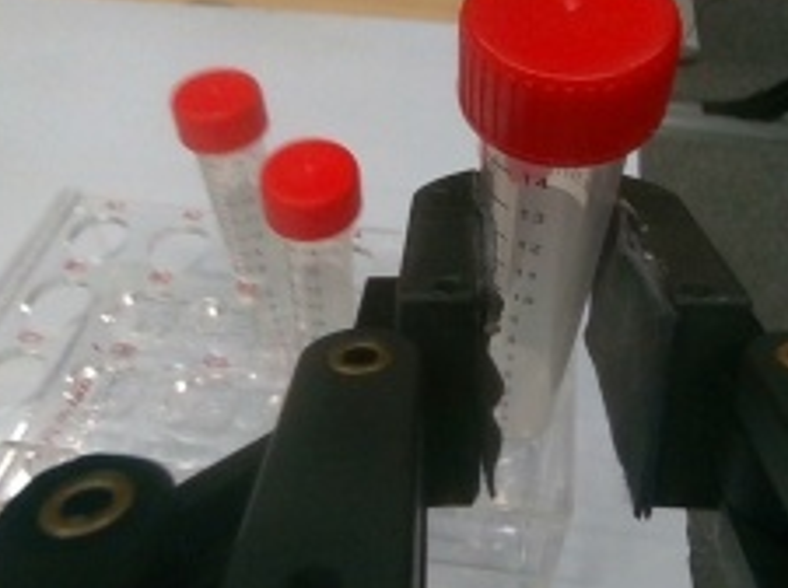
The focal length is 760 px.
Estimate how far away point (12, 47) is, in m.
0.401
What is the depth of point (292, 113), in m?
0.370
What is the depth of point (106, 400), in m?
0.184
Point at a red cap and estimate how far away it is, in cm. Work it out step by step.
Location: (572, 22)
Opposite edges: (460, 57), (677, 57)
Size in pixels = 677 - 460 = 217 px
Actual size: about 1.6 cm
Depth = focal length * actual size / size in pixels = 760 * 1.6 / 217 = 5.6 cm
